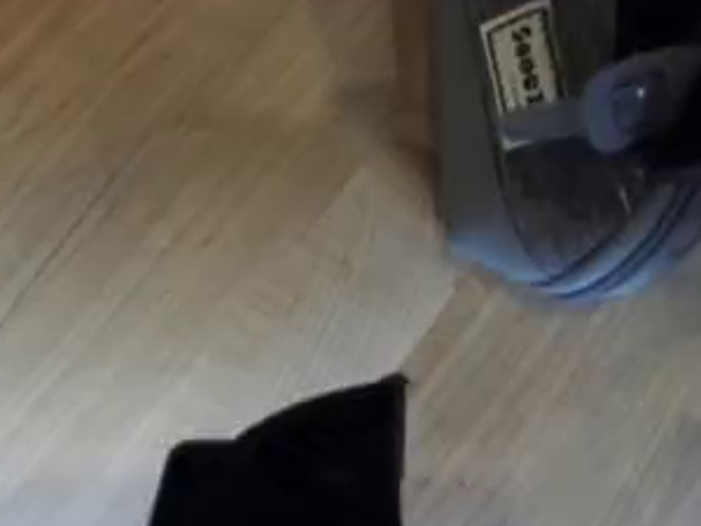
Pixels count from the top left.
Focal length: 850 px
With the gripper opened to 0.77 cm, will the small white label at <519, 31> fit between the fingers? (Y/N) N.
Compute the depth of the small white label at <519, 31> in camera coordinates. 0.230 m.
